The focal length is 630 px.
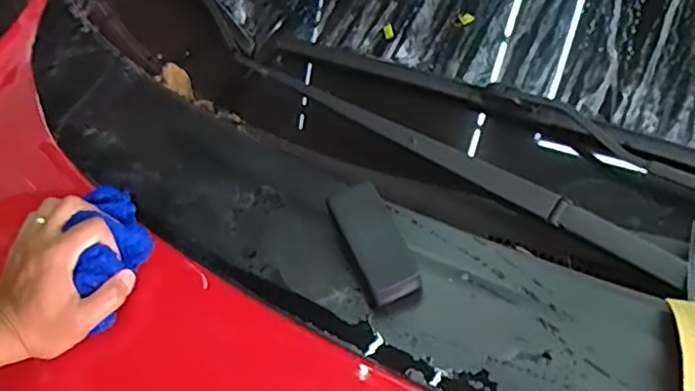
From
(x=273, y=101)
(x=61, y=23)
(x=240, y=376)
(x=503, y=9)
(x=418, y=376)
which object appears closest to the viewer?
(x=418, y=376)

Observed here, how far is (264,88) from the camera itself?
0.77 m

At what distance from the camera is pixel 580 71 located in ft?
2.13

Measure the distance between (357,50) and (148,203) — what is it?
30.1cm

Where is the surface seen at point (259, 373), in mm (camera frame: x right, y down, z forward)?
(-74, 150, 530)

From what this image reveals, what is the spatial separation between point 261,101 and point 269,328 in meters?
0.34

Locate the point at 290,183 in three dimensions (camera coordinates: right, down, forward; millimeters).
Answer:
(-57, -12, 633)

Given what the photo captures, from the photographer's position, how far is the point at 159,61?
885 mm

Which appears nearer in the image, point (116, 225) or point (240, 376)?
point (240, 376)

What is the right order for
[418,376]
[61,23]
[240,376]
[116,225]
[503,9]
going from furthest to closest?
[61,23] > [503,9] > [116,225] > [240,376] > [418,376]

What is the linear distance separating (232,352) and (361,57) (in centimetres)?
37.0

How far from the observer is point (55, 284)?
53.3 cm

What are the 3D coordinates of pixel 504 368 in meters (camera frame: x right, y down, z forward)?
(0.118, 0.130, 0.475)

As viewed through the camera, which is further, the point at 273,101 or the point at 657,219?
the point at 273,101

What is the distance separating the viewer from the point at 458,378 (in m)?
0.47

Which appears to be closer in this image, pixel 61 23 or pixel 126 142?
pixel 126 142

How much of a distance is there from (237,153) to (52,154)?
0.22 meters

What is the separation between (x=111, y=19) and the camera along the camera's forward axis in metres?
0.94

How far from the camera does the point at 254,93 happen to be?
2.559 ft

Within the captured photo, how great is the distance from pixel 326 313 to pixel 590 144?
302 millimetres

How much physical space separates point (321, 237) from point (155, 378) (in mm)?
194

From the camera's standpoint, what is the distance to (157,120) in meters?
0.73

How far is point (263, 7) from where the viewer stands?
32.91 inches
